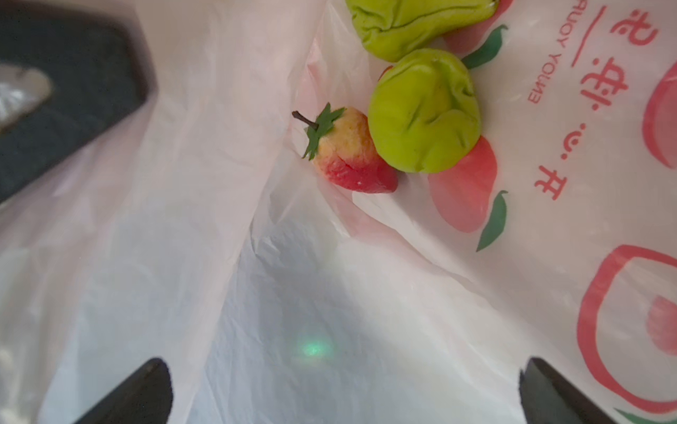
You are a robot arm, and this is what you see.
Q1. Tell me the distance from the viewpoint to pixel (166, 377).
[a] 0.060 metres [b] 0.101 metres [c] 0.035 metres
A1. b

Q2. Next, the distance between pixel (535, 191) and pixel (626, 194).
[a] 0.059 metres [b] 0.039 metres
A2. b

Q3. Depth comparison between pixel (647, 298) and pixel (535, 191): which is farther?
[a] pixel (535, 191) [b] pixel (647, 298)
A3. a

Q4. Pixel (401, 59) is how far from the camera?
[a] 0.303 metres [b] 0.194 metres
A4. b

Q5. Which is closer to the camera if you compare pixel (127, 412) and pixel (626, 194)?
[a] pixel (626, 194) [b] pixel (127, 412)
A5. b

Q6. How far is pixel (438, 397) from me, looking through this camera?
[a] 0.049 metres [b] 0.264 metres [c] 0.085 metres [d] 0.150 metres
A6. b

